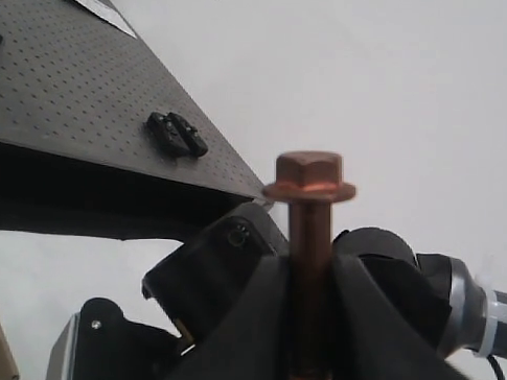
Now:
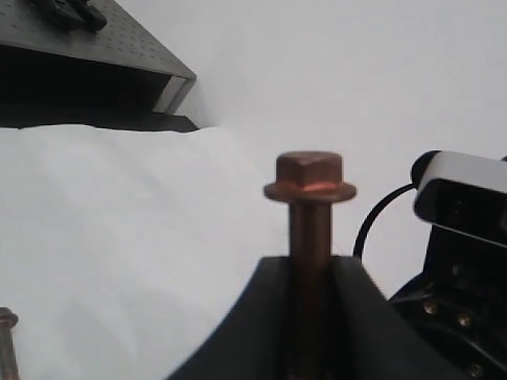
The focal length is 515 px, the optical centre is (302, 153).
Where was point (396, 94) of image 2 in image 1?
[459, 242]
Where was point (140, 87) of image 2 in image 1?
[226, 207]
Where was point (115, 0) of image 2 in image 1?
[217, 128]
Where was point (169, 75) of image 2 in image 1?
[251, 198]
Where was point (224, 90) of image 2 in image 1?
hidden
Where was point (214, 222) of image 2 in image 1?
hidden
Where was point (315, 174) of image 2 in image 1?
moved
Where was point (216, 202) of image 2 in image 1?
hidden
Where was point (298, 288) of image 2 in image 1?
on the gripper
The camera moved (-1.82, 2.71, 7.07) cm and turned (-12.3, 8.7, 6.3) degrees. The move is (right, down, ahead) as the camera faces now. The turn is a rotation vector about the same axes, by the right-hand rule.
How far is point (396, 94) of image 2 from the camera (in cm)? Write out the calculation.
In image 1: (459, 242)
Lens distortion: small
Without the rotation = (459, 242) rotated by (12.3, -8.7, -6.3) degrees = (378, 117)
Parallax in y = 117 - 94 = 23 px
Pixels from centre = 117 - 153 = -36 px
Depth = (focal length × move down - pixels from centre × move ahead) / parallax = (515 × 2.71 - (-36) × 7.07) / 23 = (1395.65 - (-254.52)) / 23 = 1650.17 / 23 = 71.7 cm
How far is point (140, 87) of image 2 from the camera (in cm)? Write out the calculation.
In image 1: (226, 207)
Lens distortion: small
Without the rotation = (226, 207) rotated by (12.3, -8.7, -6.3) degrees = (144, 109)
Parallax in y = 109 - 87 = 22 px
Pixels from centre = 109 - 153 = -44 px
Depth = (focal length × move down - pixels from centre × move ahead) / parallax = (515 × 2.71 - (-44) × 7.07) / 22 = (1395.65 - (-311.08)) / 22 = 1706.73 / 22 = 77.6 cm
